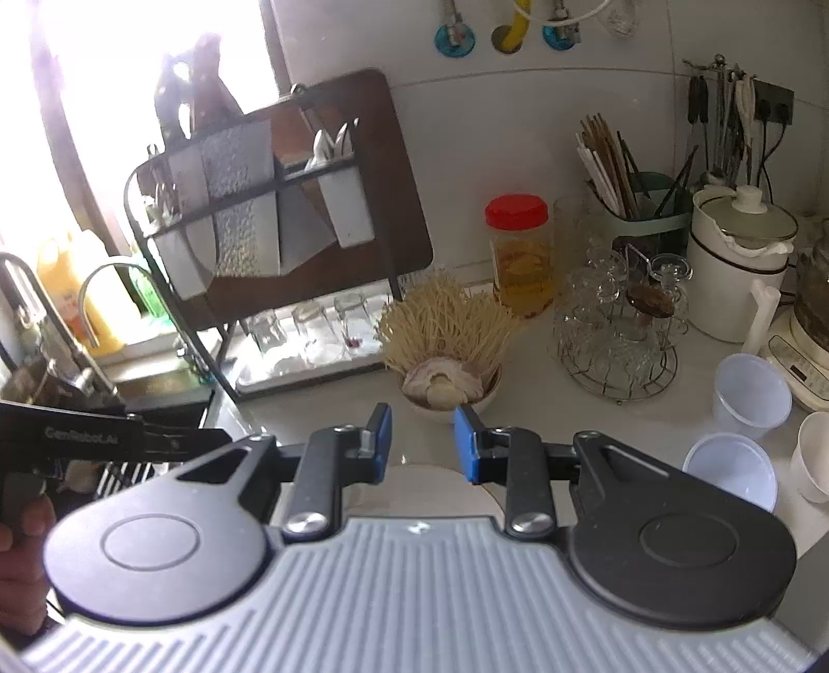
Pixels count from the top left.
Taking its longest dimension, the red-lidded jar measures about 0.187 m.
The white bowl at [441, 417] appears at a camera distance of 0.391 m.
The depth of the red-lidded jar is 0.501 m.
